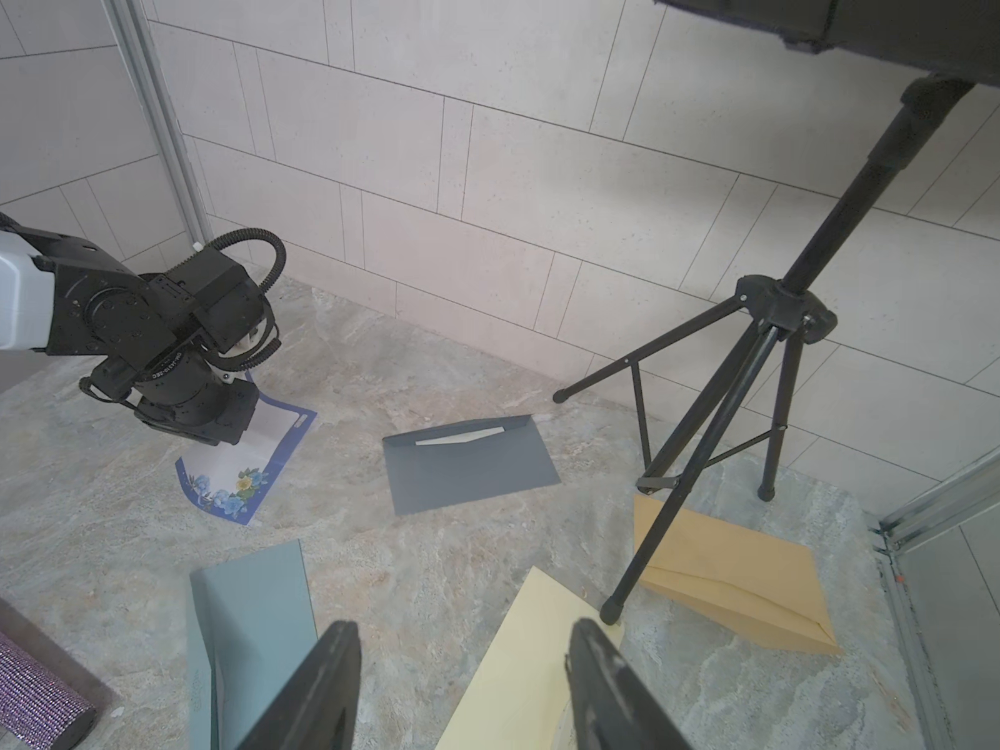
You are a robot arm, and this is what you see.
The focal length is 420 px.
Prompt: How much is the width of the dark grey envelope at (497, 464)?
Response: 11.0 cm

Prompt: If you measured the dark grey envelope at (497, 464) with a tape, what would you get along its longest side?
Response: 22.0 cm

Prompt: Out of the dark grey envelope at (497, 464) and the teal envelope at (251, 626), which one is the farther away?
Response: The dark grey envelope

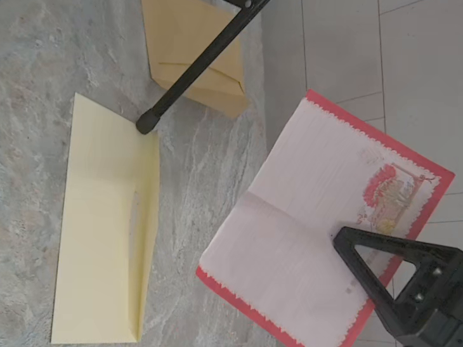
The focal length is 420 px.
Prompt: If you measured the paper at (111, 200) with a tape, what would you get along its longest side?
Response: 21.6 cm

